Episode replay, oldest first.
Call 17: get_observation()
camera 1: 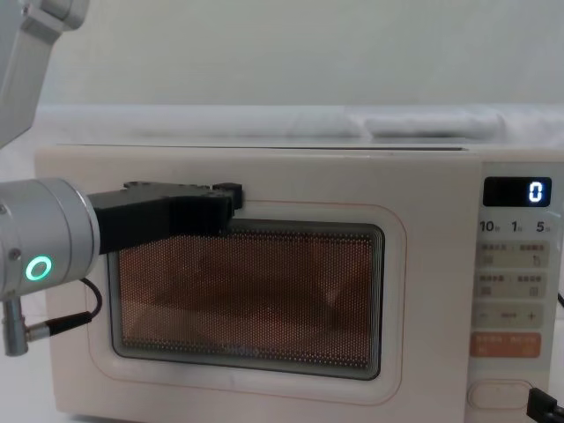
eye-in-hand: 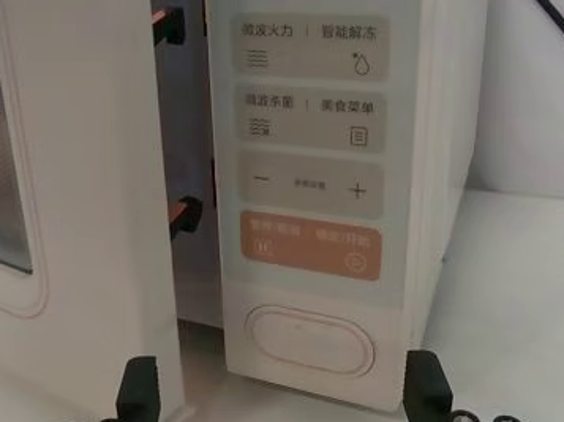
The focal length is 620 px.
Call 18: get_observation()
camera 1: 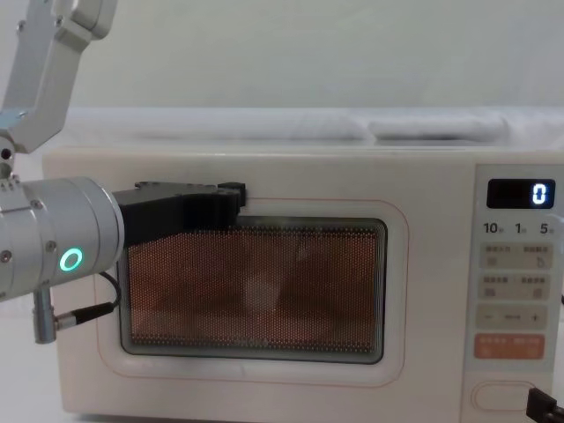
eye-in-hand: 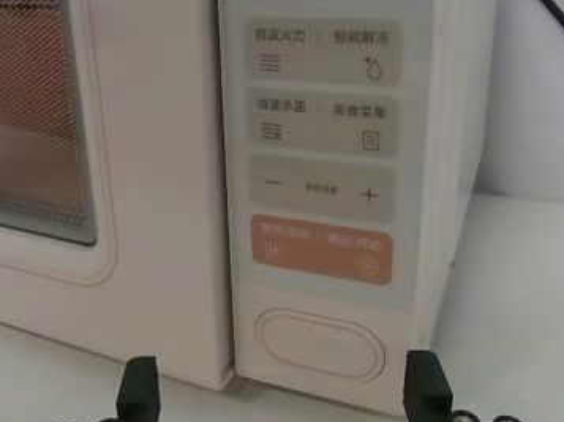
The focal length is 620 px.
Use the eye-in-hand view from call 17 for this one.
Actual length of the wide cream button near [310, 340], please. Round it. 0.06 meters
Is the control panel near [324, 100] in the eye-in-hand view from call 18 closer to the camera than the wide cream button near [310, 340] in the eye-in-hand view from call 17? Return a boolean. true
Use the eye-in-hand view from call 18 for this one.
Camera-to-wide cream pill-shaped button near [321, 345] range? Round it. 0.27 meters
